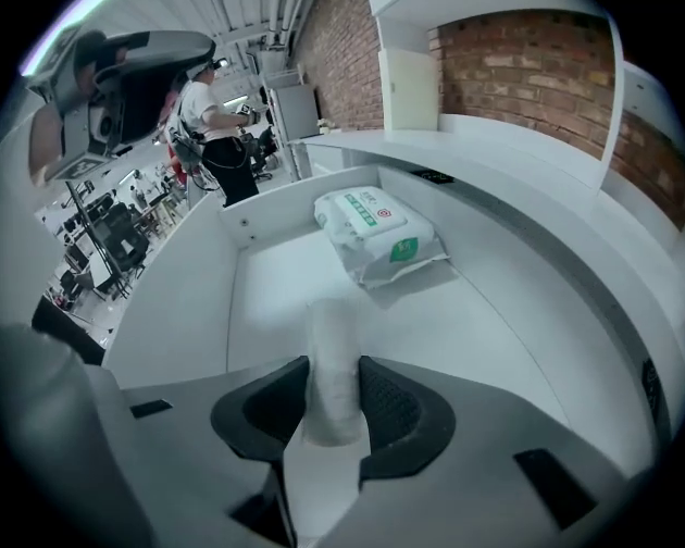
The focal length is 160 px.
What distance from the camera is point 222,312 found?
0.551 ft

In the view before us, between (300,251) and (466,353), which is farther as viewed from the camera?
(300,251)

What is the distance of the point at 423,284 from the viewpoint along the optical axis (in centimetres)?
17.1

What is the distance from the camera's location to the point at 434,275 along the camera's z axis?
176 millimetres

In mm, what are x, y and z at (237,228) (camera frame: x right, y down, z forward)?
(-179, -77, 248)

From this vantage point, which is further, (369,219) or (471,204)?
(369,219)

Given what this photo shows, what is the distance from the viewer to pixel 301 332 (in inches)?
6.15

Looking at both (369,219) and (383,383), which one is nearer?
(383,383)

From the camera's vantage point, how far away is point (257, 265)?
23.4 centimetres

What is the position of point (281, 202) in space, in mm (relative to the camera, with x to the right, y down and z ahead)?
(-100, -117, 247)

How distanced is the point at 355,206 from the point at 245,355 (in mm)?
217

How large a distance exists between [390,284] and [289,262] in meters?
0.141

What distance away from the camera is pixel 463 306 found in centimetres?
14.5

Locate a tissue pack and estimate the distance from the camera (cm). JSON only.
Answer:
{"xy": [376, 227], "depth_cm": 17.4}

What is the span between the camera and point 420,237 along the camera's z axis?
164 mm

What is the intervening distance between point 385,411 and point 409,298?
11.6 cm

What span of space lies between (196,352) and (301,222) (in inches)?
9.52

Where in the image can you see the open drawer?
(167,300)

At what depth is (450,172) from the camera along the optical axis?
9.1 cm
